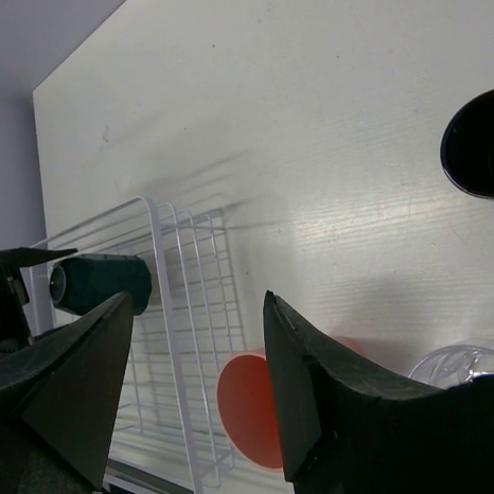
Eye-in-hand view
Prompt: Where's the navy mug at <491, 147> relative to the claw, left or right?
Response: right

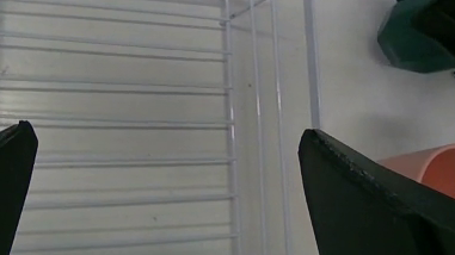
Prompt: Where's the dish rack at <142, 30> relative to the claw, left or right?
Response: left

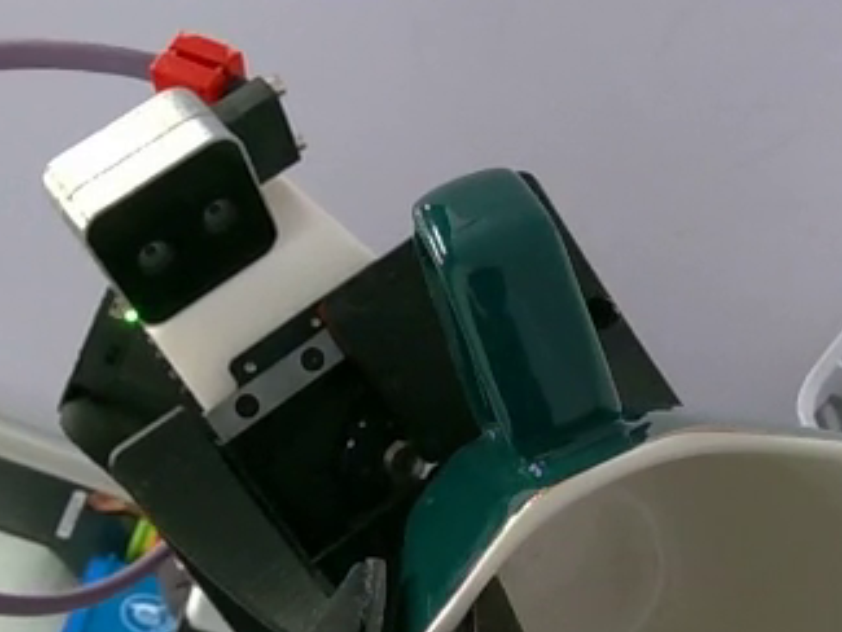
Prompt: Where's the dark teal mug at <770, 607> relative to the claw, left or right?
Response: right

